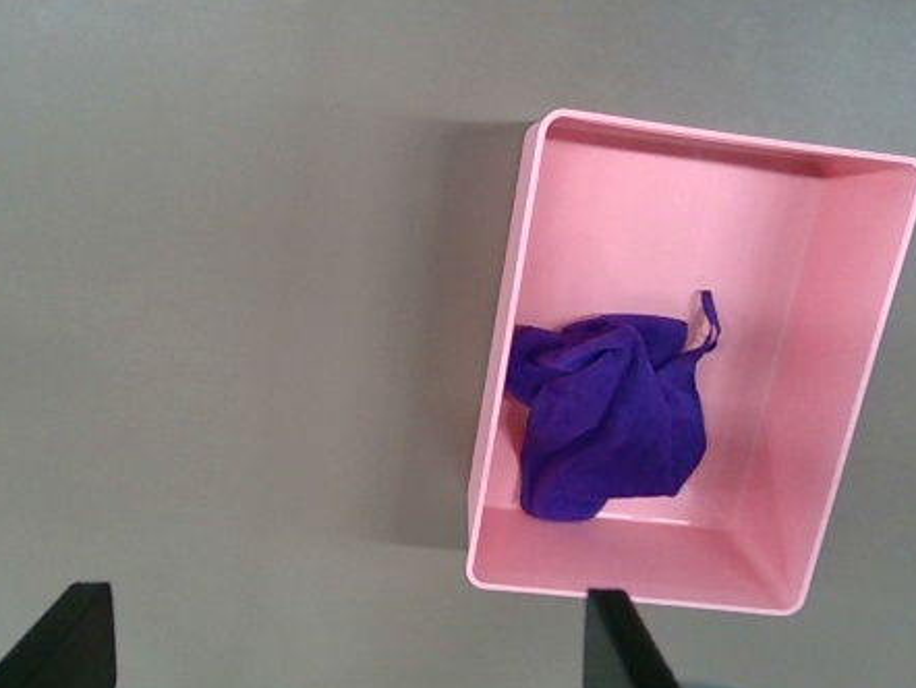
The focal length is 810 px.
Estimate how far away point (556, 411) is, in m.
0.58
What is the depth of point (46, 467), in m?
0.62
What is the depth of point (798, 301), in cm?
59.9
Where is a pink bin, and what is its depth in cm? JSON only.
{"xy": [821, 353], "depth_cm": 56.4}
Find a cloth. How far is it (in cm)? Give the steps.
Pixel: (604, 415)
Opposite edges: (600, 315), (634, 497)
Size in pixels = sqrt((634 - 600)^2 + (497 - 315)^2) = 185 px
Real size: about 14.5 cm
Distance from the camera = focal length * real size / size in pixels = 810 * 14.5 / 185 = 63.5 cm
